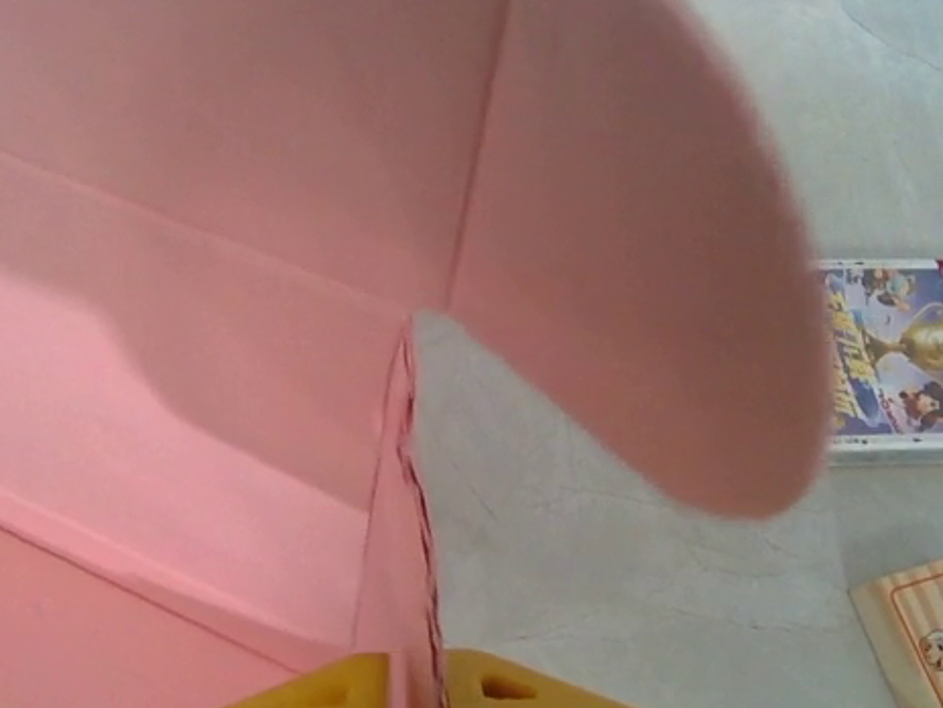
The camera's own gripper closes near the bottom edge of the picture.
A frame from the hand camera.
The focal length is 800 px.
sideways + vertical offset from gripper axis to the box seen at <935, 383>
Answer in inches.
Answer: right 6 in; down 1 in
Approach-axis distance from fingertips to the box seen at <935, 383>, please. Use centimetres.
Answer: approx. 14 cm
